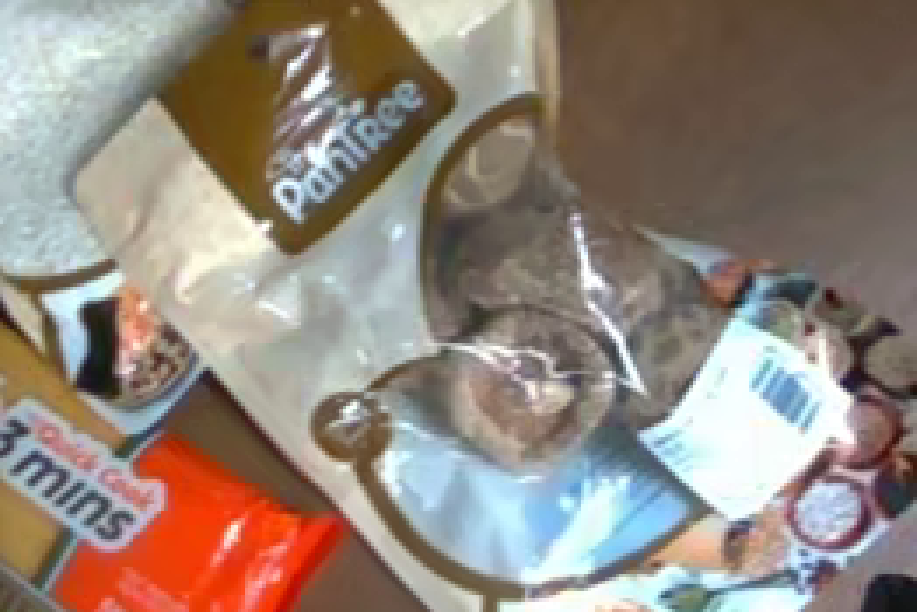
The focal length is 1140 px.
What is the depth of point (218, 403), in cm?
35.8
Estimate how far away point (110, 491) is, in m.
0.327
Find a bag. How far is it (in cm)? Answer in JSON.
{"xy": [617, 428], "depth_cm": 31.9}
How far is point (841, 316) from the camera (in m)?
0.305
